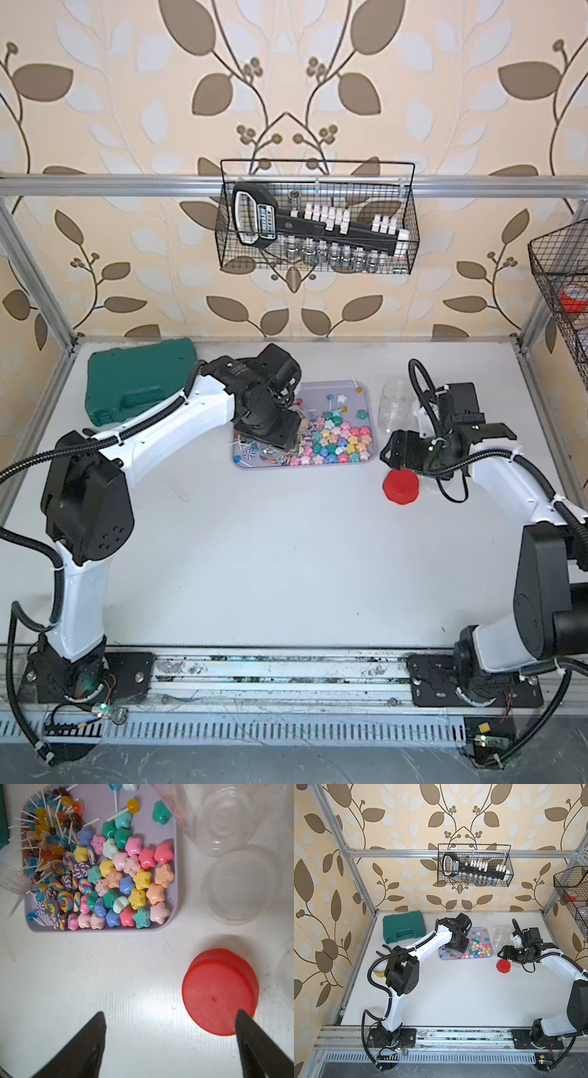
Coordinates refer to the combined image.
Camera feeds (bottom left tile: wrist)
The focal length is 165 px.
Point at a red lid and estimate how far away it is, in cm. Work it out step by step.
Pixel: (214, 987)
Endpoints: (191, 1018), (248, 964)
Span in pixels = sqrt((248 - 191)**2 + (1018 - 964)**2) = 79 px
Actual span ~ 7.2 cm
Distance from the camera = focal length * actual span / span in pixels = 165 * 7.2 / 79 = 15.0 cm
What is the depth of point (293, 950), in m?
0.146
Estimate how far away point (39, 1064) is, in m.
0.324
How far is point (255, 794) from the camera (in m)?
0.154
